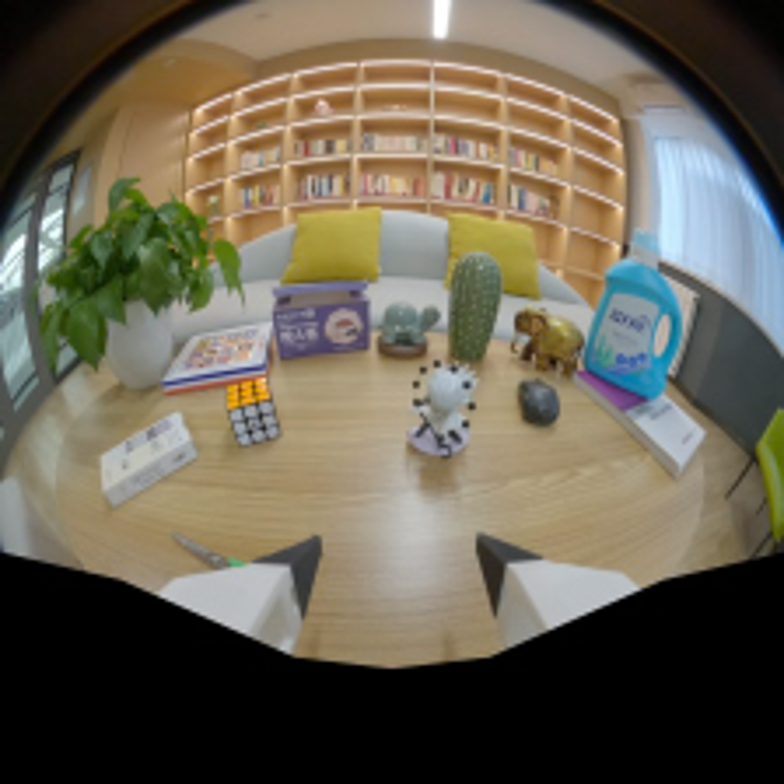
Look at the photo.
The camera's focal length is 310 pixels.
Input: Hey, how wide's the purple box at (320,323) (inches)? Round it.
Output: 6 inches
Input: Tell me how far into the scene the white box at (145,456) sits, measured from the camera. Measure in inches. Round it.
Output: 10 inches
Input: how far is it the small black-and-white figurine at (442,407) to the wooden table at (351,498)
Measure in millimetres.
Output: 119 millimetres
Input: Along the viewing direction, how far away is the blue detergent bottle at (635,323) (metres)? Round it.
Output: 0.35 metres
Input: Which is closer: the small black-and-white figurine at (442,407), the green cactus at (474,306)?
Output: The small black-and-white figurine
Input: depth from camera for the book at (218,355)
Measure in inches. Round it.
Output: 18 inches
